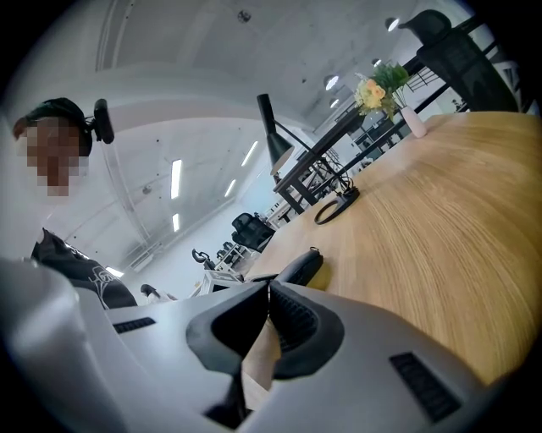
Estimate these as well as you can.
Would you say pixel (286, 195) is behind pixel (378, 300), depth-wise, from the camera's view? Return JSON.
Answer:
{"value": true}
So how far away from us is pixel (218, 126) in this picture (inches)? Round it. Return JSON.
Answer:
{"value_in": 120}
Which one is deeper in the image, pixel (263, 167) or pixel (179, 134)? Return JSON.
Answer:
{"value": "pixel (263, 167)"}
